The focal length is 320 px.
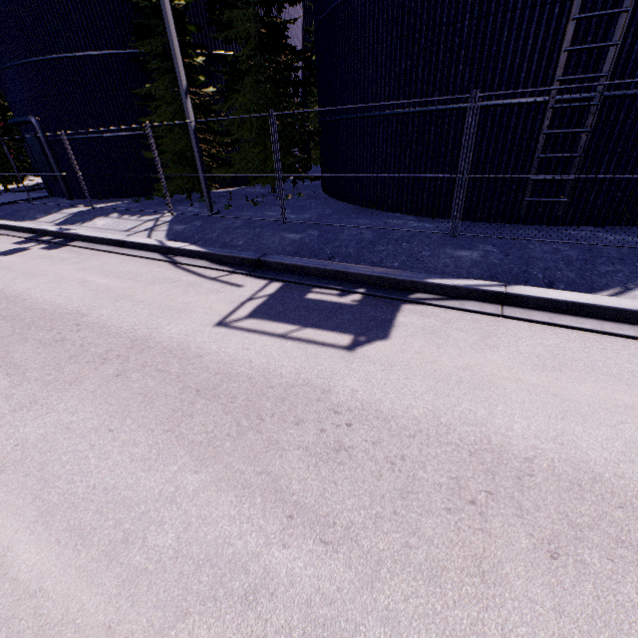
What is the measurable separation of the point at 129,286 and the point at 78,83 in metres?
14.5

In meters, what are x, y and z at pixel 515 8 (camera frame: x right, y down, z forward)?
(4.40, -6.94, 7.13)

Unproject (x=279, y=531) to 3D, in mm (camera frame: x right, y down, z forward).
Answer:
(-315, 1704, 2555)

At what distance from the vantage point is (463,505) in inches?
104

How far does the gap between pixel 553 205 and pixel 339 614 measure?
1021cm

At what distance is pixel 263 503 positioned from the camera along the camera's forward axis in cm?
275

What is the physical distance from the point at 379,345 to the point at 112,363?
389cm

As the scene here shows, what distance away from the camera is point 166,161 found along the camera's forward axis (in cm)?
1340

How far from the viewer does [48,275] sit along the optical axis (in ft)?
26.0

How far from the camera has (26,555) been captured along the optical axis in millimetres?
2506

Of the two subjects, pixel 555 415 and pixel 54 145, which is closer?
pixel 555 415

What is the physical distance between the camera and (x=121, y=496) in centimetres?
288

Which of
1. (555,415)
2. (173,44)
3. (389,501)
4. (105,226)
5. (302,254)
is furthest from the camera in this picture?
(105,226)

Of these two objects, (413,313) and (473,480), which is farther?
(413,313)

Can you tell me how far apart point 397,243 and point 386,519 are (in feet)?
23.0

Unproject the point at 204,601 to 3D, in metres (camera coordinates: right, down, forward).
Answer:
(-0.79, 1.95, 2.20)

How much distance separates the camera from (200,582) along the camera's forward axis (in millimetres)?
2293

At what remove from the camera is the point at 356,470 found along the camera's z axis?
2980mm

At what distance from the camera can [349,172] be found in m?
12.2

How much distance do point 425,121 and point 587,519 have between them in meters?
9.90

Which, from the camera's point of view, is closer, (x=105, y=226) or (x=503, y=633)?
(x=503, y=633)

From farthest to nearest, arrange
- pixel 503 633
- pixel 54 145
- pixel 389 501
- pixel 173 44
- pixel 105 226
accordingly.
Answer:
pixel 54 145, pixel 105 226, pixel 173 44, pixel 389 501, pixel 503 633

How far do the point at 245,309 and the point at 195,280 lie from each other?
2038 mm
